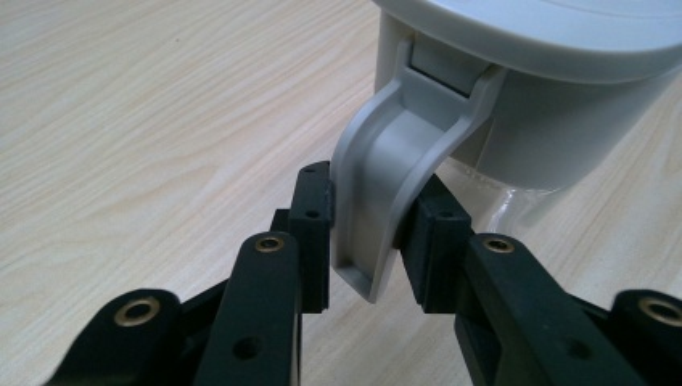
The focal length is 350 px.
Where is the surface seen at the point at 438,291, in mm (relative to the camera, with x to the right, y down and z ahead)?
(24, 24, 85)

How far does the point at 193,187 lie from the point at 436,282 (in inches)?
5.68

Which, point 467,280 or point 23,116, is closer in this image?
point 467,280

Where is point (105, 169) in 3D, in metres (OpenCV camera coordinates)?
(-0.131, -0.013, 0.193)

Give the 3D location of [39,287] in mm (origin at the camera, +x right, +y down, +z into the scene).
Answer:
(-136, 42, 156)

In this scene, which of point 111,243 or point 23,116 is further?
point 23,116

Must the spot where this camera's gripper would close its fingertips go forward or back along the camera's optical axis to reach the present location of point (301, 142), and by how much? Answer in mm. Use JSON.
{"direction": "forward", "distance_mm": 89}

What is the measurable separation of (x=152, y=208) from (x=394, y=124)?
0.468 feet

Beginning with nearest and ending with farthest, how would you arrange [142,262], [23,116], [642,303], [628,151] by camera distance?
[642,303], [142,262], [628,151], [23,116]

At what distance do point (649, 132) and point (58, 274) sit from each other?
1.030 ft

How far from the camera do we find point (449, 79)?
82mm

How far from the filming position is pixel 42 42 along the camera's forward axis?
0.265 m

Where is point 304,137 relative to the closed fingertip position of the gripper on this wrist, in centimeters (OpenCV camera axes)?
(-3.1, -3.4, 9.1)

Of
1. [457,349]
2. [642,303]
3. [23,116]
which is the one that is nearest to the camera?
[642,303]

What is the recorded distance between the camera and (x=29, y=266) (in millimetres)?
162

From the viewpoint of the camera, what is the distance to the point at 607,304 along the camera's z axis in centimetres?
14.4

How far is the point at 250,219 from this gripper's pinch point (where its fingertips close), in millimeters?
83

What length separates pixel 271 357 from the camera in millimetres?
49

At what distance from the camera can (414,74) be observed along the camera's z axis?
0.087m

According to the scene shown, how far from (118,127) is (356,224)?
7.24 inches

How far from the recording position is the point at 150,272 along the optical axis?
0.519ft

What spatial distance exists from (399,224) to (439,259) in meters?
0.014

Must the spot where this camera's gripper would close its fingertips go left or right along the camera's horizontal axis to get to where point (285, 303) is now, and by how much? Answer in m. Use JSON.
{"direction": "left", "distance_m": 0.019}

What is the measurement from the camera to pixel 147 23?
10.86 inches

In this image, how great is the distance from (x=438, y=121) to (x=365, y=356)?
0.097 metres

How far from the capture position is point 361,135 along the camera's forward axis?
3.54 inches
